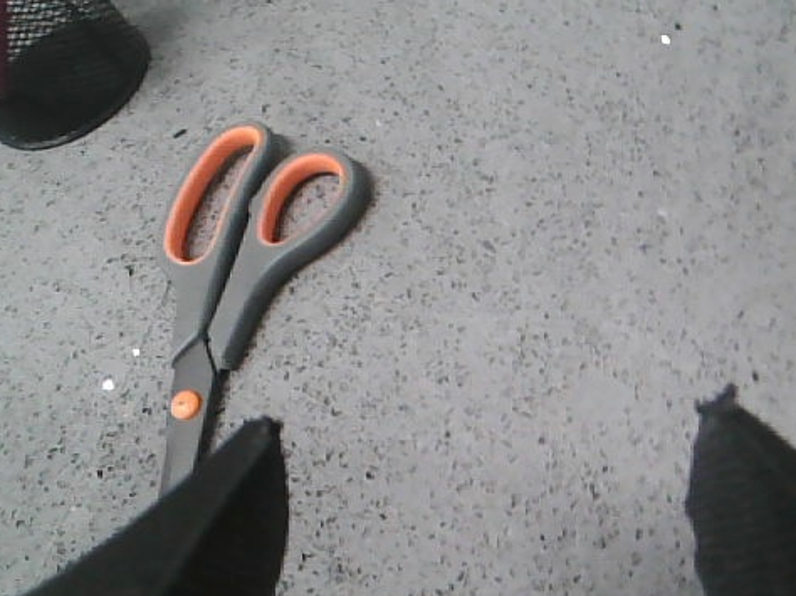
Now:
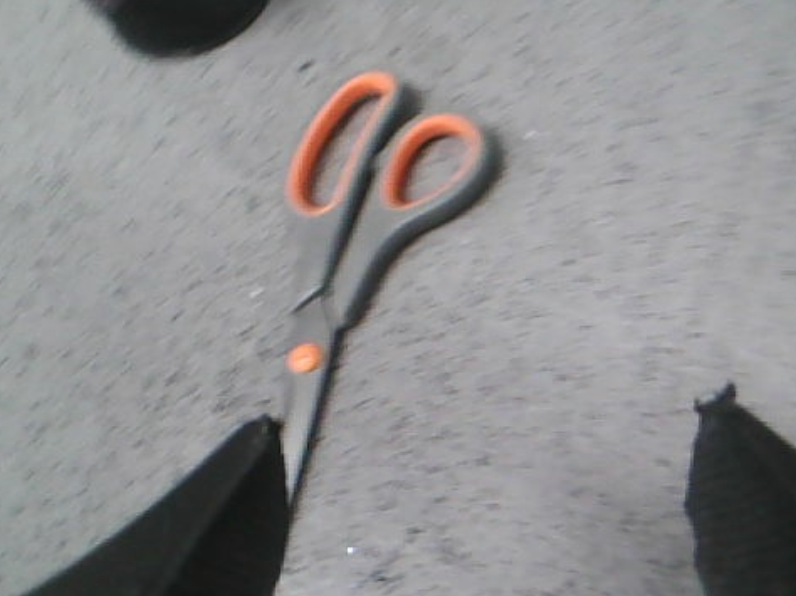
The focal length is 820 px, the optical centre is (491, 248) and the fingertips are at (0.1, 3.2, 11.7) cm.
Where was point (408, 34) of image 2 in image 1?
[278, 90]
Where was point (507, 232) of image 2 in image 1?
[383, 253]
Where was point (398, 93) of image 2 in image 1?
[268, 140]
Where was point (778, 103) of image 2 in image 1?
[628, 103]
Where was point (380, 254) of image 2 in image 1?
[257, 291]
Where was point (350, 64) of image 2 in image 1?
[223, 124]
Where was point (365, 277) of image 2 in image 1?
[243, 317]
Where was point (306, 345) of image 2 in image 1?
[184, 391]
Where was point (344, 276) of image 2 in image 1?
[221, 318]
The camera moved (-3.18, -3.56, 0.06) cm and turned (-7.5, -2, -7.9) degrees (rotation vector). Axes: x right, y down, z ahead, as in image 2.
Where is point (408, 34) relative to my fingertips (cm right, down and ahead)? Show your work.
In image 1: (278, 90)
Lens distortion: small
Corrected for the turn = (278, 90) rotated by (7.5, 2, 7.9) degrees = (333, -50)
Disparity in y = -50 - 34 = -84 px
Pixels from centre = -50 - 248 = -298 px
Depth = (focal length · move down - pixels from centre · move ahead) / disparity = (820 · (-3.56) - (-298) · 0.06) / (-84) = (-2919.2 - (-17.88)) / (-84) = -2901.32 / (-84) = 34.5 cm
Right of the camera = (x - centre x) · depth / focal length = (408 - 491) · 34.5 / 820 = -3.5 cm
Down from the camera = (y - centre y) · depth / focal length = (34 - 248) · 34.5 / 820 = -9.0 cm
Offset = (right, down, depth) - fingertips = (-3.5, -9.0, 34.5) - (0.1, 3.2, 11.7) = (-3.6, -12.2, 22.8) cm
Would closing now pinch that exact spot? no
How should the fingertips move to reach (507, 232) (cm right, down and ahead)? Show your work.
In image 1: (383, 253)
Lens distortion: small
Corrected for the turn = (383, 253) rotated by (7.5, 2, 7.9) degrees = (419, 133)
Disparity in y = 133 - 232 = -99 px
Pixels from centre = 133 - 248 = -115 px
Depth = (focal length · move down - pixels from centre · move ahead) / disparity = (820 · (-3.56) - (-115) · 0.06) / (-99) = (-2919.2 - (-6.9)) / (-99) = -2912.3 / (-99) = 29.4 cm
Right of the camera = (x - centre x) · depth / focal length = (507 - 491) · 29.4 / 820 = 0.6 cm
Down from the camera = (y - centre y) · depth / focal length = (232 - 248) · 29.4 / 820 = -0.6 cm
Offset = (right, down, depth) - fingertips = (0.6, -0.6, 29.4) - (0.1, 3.2, 11.7) = (0.5, -3.8, 17.7) cm
Would closing now pinch that exact spot? no
